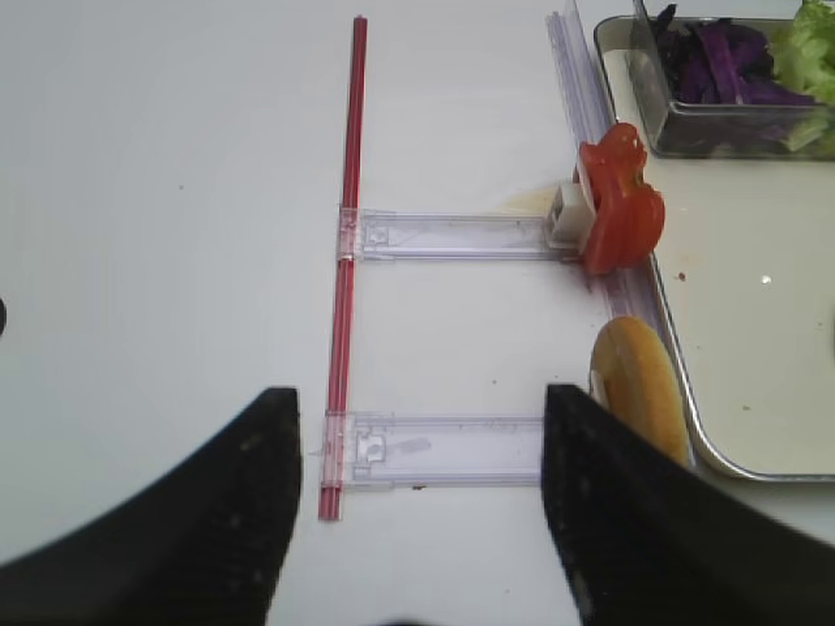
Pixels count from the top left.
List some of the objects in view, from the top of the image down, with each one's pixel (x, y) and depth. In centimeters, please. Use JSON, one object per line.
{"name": "purple cabbage", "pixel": [720, 61], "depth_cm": 45.4}
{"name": "clear plastic container", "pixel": [675, 128], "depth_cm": 43.2}
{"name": "red tomato slice", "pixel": [629, 222], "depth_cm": 35.6}
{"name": "metal tray", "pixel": [739, 275], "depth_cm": 40.1}
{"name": "orange-brown bread bun", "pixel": [634, 368], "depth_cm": 26.8}
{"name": "clear plastic rail", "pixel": [363, 450], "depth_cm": 33.5}
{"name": "red rod", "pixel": [330, 501], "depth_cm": 32.0}

